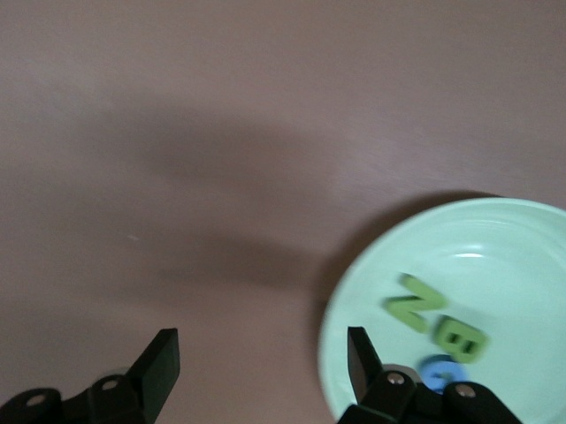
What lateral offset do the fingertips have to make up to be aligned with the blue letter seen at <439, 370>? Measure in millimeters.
Right 115 mm
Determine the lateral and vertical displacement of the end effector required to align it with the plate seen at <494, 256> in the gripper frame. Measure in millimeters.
Right 147 mm and up 25 mm
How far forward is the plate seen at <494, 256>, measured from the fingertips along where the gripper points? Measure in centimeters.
Approximately 5.8 cm
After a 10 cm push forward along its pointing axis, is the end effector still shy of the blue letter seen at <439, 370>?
No
